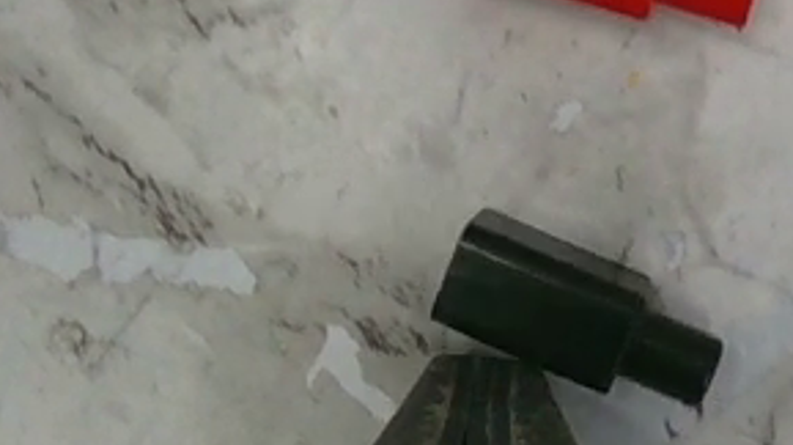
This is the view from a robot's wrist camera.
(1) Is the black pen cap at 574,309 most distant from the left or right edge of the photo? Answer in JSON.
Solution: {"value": "left"}
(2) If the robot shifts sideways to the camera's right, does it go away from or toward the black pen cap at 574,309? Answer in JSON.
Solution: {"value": "toward"}
